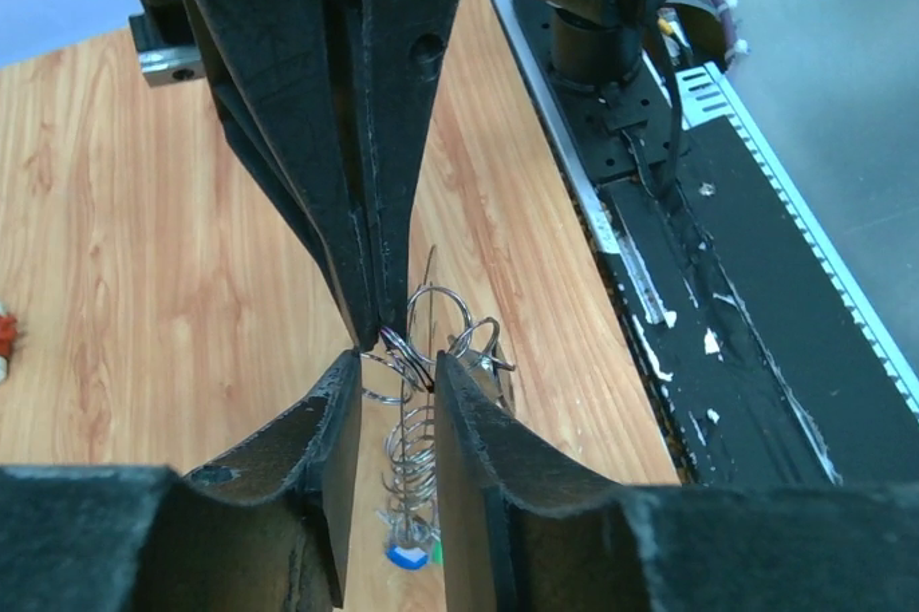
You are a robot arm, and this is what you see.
Q: how far ahead of the gripper tips is the keys located at 410,556 along its axis
I need it in cm.
A: It's 1.2 centimetres.
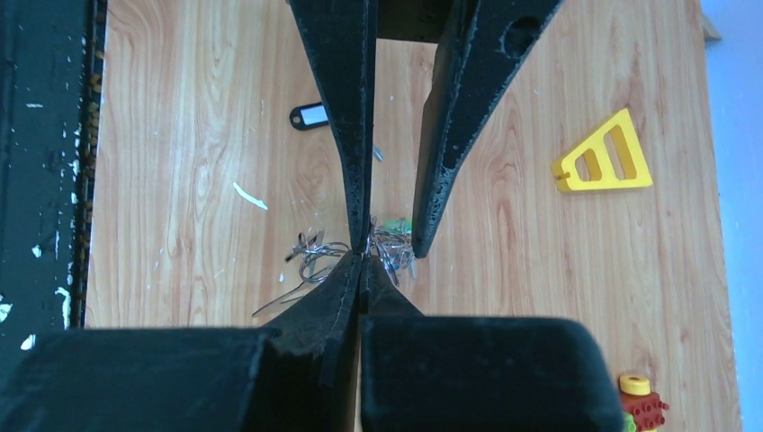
Q: how far ahead of the gripper tips is the black-tagged key located at 310,114 along its axis
I need it in cm.
A: It's 20.2 centimetres.
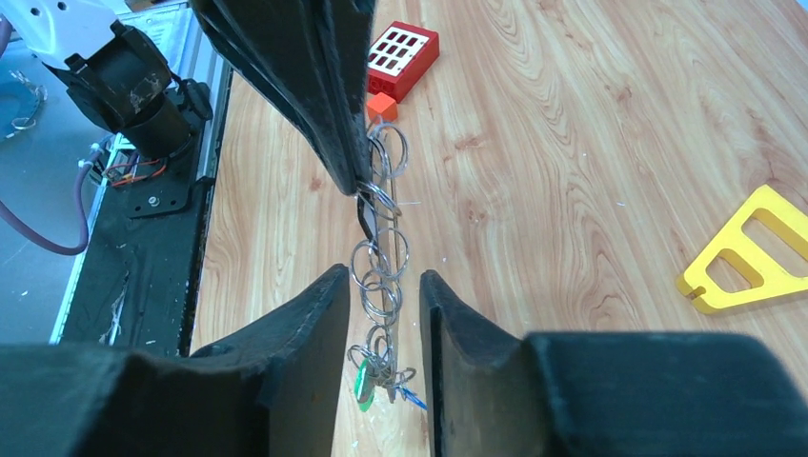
Q: how far ahead of the gripper tips is the red block located at 405,54 along its axis
I need it in cm.
A: It's 37.8 centimetres.
